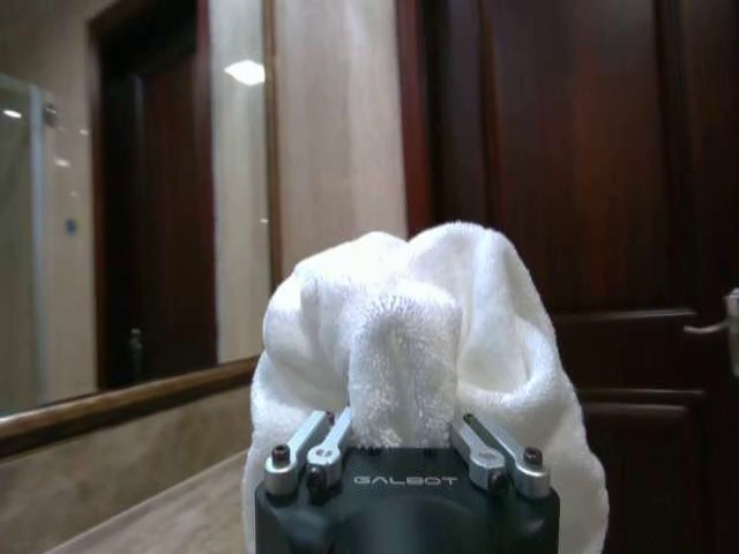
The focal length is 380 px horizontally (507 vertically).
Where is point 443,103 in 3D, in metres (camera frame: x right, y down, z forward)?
(0.204, -0.385, 1.077)

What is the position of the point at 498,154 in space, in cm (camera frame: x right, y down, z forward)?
(34.0, -26.0, 101.4)

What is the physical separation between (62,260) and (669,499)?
2.341 m

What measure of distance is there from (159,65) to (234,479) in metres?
1.446

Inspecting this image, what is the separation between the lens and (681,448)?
0.831 metres

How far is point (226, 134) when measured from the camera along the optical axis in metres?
1.342

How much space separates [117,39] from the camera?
5.325 feet

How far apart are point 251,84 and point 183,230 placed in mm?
544

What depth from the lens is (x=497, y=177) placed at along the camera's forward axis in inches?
39.95

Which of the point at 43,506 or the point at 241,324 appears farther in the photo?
the point at 241,324

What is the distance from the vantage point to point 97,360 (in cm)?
157.4

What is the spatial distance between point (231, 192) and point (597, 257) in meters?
1.145

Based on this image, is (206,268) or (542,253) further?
(206,268)

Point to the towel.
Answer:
(427,347)

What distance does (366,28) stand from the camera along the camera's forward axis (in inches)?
43.95

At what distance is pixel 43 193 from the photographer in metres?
1.798

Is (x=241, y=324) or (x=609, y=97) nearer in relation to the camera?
(x=609, y=97)

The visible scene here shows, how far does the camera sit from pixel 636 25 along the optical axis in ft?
2.866
